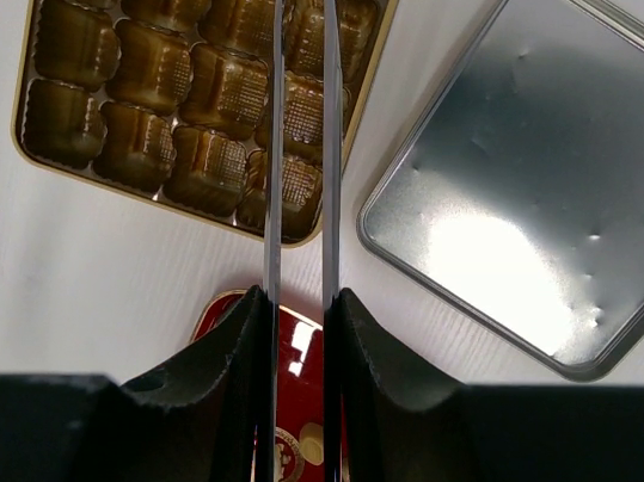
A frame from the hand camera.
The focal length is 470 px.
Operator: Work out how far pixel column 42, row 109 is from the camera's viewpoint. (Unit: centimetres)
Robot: 25.9 centimetres.
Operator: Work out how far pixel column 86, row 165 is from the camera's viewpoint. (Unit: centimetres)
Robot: 26.0 centimetres.
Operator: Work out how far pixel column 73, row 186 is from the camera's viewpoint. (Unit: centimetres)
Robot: 31.3 centimetres.
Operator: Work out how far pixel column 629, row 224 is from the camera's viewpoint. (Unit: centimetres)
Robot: 28.4 centimetres.
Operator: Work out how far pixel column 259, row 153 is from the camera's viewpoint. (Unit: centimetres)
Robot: 28.3 centimetres.
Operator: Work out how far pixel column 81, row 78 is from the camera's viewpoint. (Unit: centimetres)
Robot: 27.3 centimetres.
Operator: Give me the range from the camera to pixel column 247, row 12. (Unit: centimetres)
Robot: 26.8 centimetres, roughly.
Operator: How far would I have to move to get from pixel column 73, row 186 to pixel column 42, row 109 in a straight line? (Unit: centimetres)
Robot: Approximately 6.7 centimetres.
